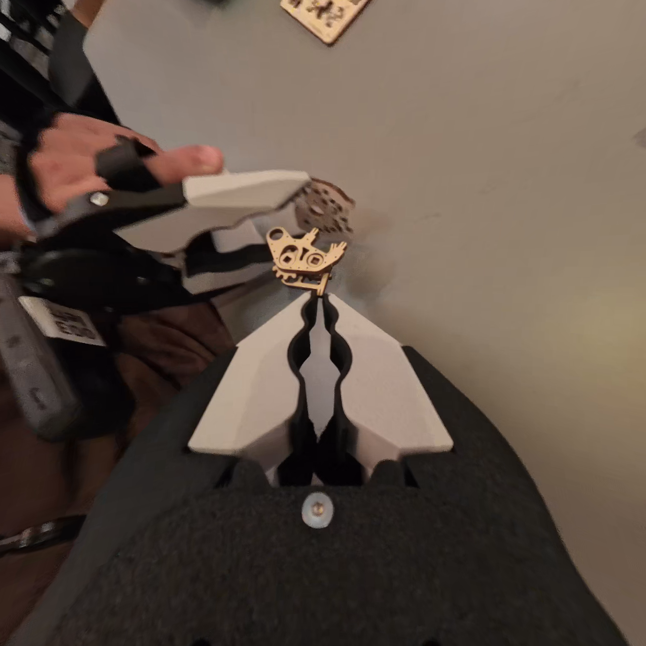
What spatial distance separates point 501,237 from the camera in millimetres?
154

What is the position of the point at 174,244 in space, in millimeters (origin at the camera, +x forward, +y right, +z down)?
(153, -84, -44)

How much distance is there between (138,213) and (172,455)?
0.388ft

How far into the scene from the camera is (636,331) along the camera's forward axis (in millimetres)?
125

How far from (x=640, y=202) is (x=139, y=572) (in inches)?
8.80

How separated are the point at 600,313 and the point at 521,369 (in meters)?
0.044

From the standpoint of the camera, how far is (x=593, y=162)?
0.460ft

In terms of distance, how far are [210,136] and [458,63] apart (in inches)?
9.14

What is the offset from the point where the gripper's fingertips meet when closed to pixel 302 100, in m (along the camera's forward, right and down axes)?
(0.081, -0.016, -0.177)

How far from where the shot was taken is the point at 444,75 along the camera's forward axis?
18.1cm

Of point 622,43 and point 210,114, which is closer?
point 622,43

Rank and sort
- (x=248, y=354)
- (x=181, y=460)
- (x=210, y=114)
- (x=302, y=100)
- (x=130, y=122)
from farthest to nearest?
(x=130, y=122)
(x=210, y=114)
(x=302, y=100)
(x=248, y=354)
(x=181, y=460)

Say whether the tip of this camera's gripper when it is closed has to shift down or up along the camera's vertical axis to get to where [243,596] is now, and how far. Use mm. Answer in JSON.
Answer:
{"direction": "down", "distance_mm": 56}

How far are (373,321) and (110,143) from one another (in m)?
0.189

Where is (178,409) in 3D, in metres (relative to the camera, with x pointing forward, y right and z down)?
(0.073, -0.039, 0.023)

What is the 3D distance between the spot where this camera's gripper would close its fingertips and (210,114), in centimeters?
27.2

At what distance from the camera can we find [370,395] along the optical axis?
7.7cm

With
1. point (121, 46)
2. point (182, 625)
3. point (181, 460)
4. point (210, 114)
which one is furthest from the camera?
point (121, 46)

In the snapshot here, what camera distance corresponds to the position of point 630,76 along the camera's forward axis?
13.8cm

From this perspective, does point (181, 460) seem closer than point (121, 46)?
Yes

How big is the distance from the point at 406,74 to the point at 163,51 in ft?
1.144

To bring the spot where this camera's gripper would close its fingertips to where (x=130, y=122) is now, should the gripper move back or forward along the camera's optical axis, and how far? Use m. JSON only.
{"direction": "forward", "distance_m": 0.206}

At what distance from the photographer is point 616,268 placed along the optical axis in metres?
0.131

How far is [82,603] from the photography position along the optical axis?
40mm

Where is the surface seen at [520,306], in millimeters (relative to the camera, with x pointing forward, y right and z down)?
(146, 106, -9)

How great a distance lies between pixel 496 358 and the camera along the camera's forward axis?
0.148 m

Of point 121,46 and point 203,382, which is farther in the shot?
point 121,46
